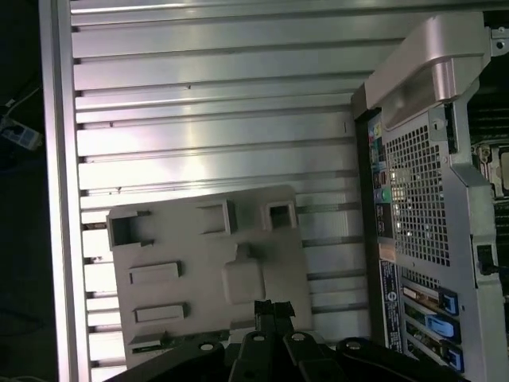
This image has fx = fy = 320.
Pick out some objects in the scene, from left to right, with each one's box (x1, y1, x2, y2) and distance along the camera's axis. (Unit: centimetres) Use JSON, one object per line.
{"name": "gray plastic panel", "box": [107, 186, 313, 367], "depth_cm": 35.8}
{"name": "silver computer case", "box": [352, 13, 509, 382], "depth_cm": 24.1}

